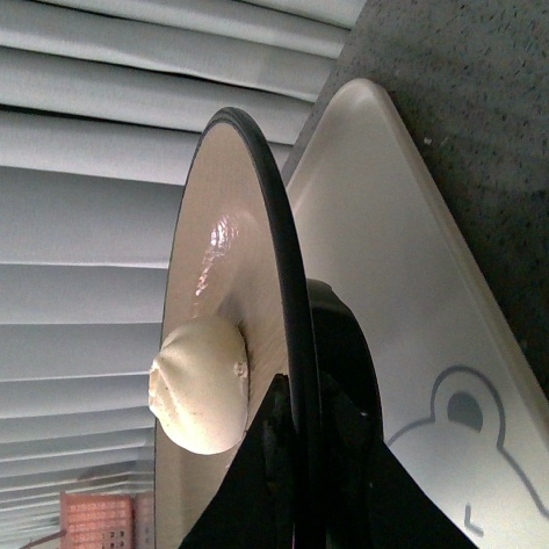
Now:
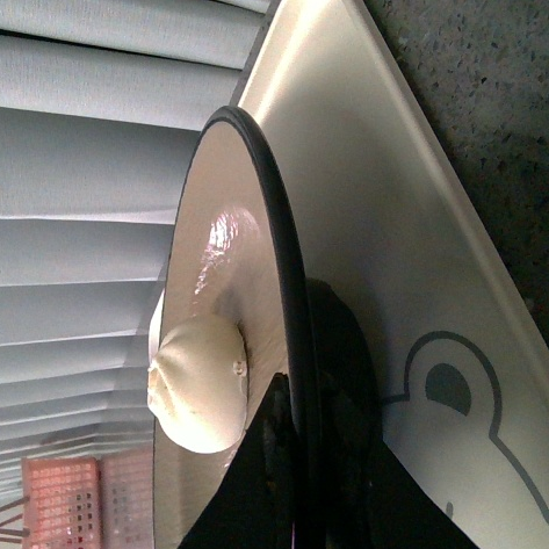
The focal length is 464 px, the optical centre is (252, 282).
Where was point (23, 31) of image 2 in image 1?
[121, 120]
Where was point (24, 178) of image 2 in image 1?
[103, 231]
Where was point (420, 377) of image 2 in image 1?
[443, 403]
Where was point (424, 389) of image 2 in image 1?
[446, 412]
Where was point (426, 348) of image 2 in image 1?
[448, 379]
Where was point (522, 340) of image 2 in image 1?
[516, 371]
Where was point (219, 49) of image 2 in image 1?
[275, 131]
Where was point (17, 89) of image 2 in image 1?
[110, 163]
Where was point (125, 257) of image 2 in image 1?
hidden
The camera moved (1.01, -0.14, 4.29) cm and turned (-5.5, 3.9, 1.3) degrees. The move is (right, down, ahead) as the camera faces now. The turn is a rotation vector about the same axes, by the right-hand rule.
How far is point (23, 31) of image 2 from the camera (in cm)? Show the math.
In image 1: (121, 120)
Lens distortion: small
Corrected for the turn = (121, 120) rotated by (5.5, -3.9, -1.3) degrees = (76, 67)
Parallax in x = 76 - 23 = 53 px
Pixels from centre = 76 - 252 = -176 px
Depth = (focal length · move right - pixels from centre · move ahead) / parallax = (464 · 1.01 - (-176) · 4.29) / 53 = (468.64 - (-755.04)) / 53 = 1223.68 / 53 = 23.1 cm
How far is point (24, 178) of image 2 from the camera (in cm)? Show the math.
In image 1: (103, 231)
Lens distortion: small
Corrected for the turn = (103, 231) rotated by (5.5, -3.9, -1.3) degrees = (63, 187)
Parallax in x = 63 - 24 = 39 px
Pixels from centre = 63 - 252 = -189 px
Depth = (focal length · move right - pixels from centre · move ahead) / parallax = (464 · 1.01 - (-189) · 4.29) / 39 = (468.64 - (-810.81)) / 39 = 1279.45 / 39 = 32.8 cm
